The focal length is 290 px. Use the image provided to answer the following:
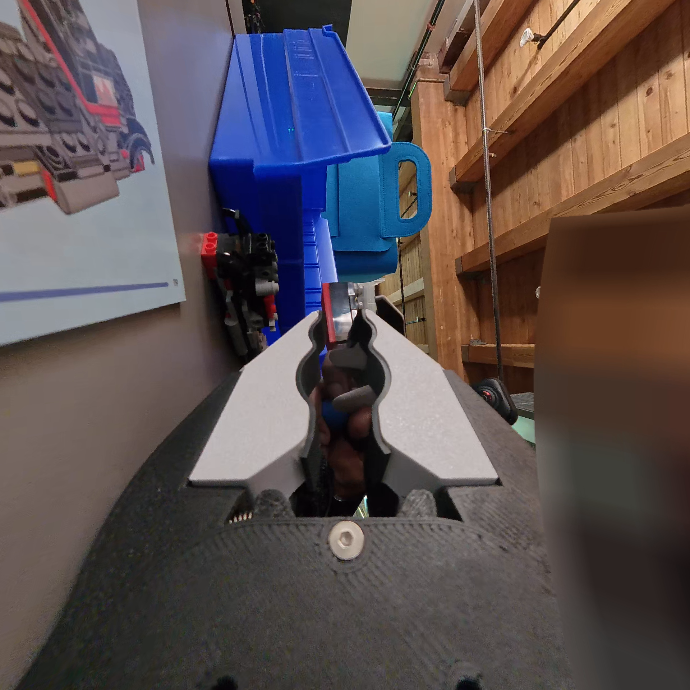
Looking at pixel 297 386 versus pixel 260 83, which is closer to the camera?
pixel 297 386

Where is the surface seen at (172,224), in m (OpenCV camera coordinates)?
(-0.063, -0.044, 0.106)

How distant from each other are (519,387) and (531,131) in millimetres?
2761

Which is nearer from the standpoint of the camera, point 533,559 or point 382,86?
point 533,559

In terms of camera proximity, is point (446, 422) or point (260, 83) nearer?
point (446, 422)

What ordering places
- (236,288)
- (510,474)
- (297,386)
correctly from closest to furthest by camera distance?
(510,474)
(297,386)
(236,288)

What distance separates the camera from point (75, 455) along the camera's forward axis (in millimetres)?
53

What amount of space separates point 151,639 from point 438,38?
5.79 metres

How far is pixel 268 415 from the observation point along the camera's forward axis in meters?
0.08

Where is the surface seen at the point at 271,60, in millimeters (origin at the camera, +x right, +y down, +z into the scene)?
(-65, -252, 257)

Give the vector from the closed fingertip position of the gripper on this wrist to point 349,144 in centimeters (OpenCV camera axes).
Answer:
(0.2, -9.9, 1.5)

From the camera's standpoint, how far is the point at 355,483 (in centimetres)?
22.3

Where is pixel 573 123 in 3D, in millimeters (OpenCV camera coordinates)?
(2047, -1983, 2595)

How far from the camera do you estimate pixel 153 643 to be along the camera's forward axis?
4.0 centimetres

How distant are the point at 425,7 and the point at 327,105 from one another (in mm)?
5142

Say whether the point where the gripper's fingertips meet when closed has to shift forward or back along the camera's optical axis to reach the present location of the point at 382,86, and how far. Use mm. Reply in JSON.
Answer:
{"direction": "forward", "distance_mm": 4305}

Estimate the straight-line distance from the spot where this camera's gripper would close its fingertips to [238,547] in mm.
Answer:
116

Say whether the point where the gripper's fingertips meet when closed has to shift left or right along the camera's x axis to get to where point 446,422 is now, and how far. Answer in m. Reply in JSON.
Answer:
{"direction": "right", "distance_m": 0.027}

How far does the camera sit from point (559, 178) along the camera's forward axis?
2767 mm

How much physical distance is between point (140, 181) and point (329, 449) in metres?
0.20

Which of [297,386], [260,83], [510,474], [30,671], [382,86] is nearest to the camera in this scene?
[30,671]

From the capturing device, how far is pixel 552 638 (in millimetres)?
40

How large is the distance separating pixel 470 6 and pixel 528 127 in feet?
5.97

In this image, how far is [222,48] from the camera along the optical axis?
230mm

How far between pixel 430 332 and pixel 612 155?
2.50 meters

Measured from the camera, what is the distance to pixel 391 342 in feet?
0.36

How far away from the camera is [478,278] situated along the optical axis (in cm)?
408.8
